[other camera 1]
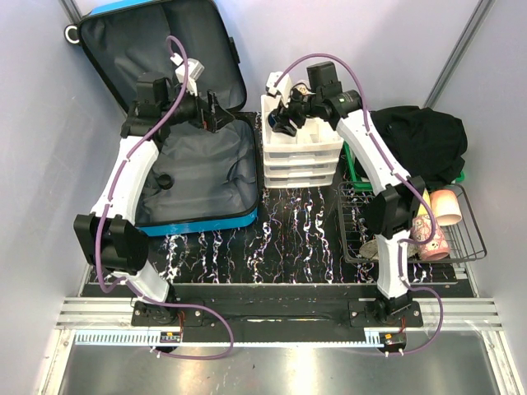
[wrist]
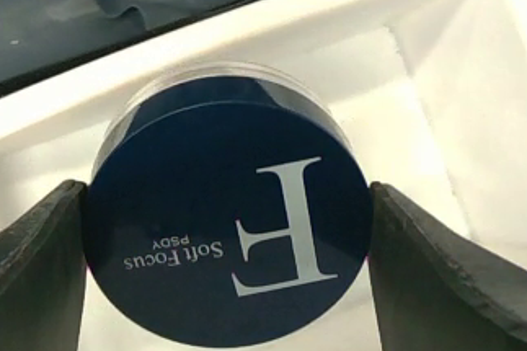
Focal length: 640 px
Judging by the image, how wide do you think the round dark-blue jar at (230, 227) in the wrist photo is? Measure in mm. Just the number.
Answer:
61
